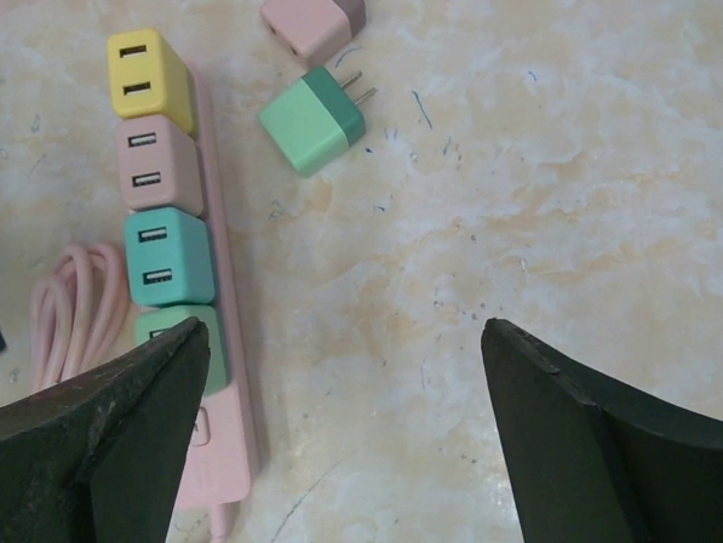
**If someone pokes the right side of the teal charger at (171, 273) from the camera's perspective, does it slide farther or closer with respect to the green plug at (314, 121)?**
farther

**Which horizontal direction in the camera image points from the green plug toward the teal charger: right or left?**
left

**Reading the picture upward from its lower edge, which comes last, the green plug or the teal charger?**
the green plug

